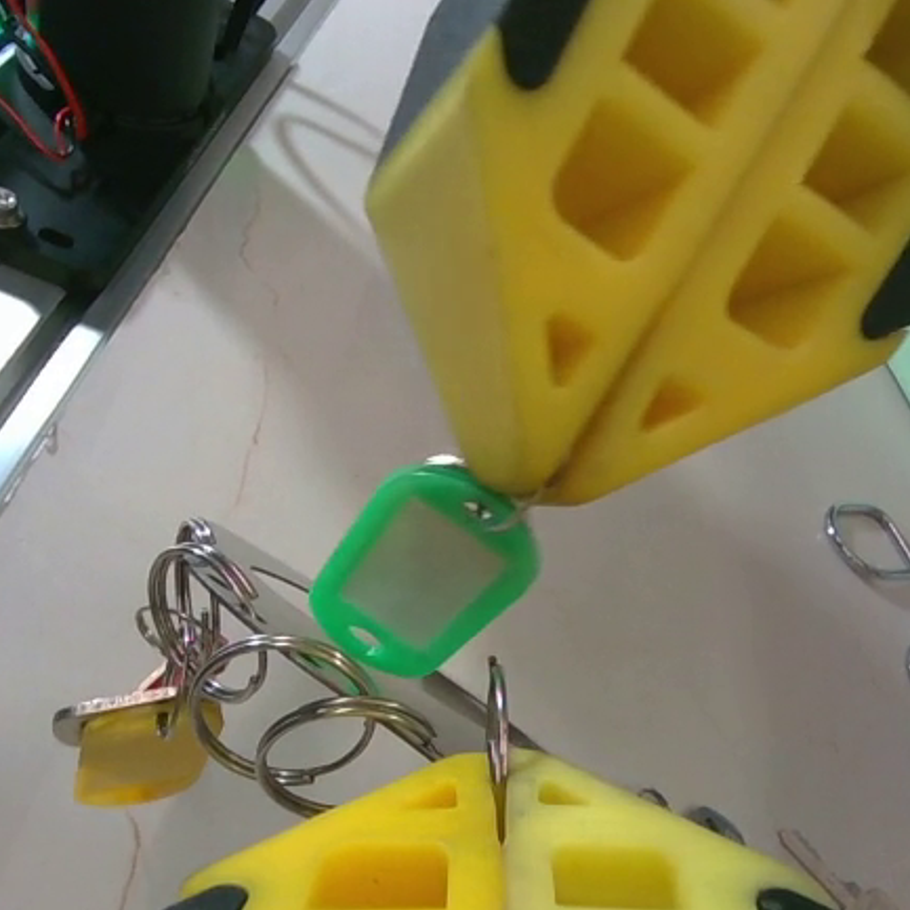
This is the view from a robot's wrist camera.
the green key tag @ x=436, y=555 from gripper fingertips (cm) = 2.9
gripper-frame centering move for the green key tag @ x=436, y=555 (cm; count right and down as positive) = (-0.8, -2.5)
